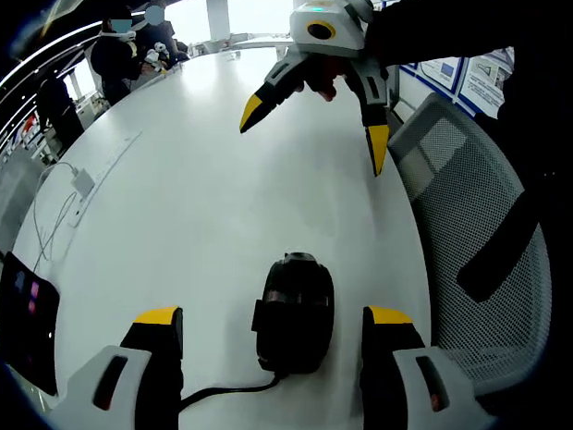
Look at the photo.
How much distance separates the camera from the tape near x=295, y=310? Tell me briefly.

Roughly 95 mm from the viewpoint.

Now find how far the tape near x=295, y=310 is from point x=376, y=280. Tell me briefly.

roughly 142 mm

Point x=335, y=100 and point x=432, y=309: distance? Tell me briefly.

Straight line: 520 mm.

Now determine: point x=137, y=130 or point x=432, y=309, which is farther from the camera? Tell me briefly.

I think point x=137, y=130.

